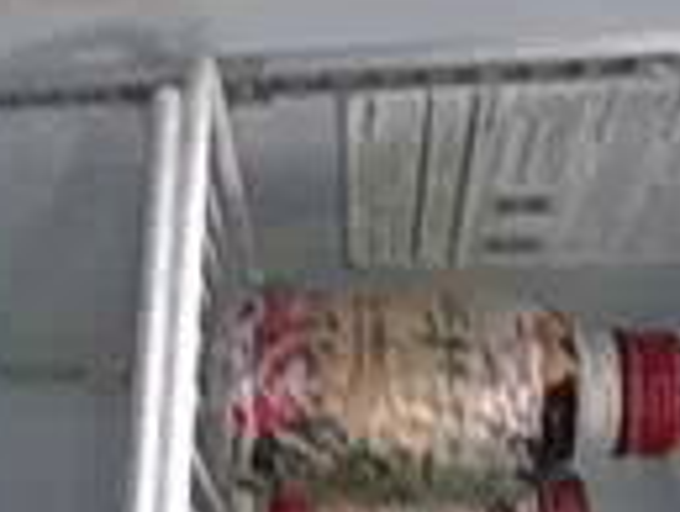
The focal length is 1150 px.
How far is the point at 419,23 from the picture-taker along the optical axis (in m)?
0.339

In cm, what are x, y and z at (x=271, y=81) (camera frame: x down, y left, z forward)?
(-5.3, 2.2, 36.0)

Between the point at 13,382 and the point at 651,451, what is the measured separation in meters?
0.387

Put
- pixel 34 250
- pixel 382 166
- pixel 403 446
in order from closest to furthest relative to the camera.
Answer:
pixel 403 446 → pixel 382 166 → pixel 34 250

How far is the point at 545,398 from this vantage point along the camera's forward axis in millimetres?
333

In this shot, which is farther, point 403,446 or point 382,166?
point 382,166

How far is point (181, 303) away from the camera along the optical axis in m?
0.291

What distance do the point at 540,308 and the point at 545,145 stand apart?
76 mm

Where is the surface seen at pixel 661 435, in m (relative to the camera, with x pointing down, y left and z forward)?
(0.051, -0.086, 0.345)

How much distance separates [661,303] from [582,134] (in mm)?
151

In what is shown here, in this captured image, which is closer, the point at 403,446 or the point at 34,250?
the point at 403,446

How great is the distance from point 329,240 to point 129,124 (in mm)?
117

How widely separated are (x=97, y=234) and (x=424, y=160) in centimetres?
13.5

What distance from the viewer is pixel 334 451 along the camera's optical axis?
1.090ft

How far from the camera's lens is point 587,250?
0.478 metres

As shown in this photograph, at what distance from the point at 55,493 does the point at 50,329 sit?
0.111 m

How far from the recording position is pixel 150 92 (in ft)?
1.181

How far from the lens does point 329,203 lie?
44.0cm

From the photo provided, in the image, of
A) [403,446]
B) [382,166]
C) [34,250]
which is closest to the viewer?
[403,446]

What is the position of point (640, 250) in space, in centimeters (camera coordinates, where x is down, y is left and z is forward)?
(-0.1, -10.9, 47.8)

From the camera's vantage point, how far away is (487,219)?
1.491ft

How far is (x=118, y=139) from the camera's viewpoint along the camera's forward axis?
387 mm
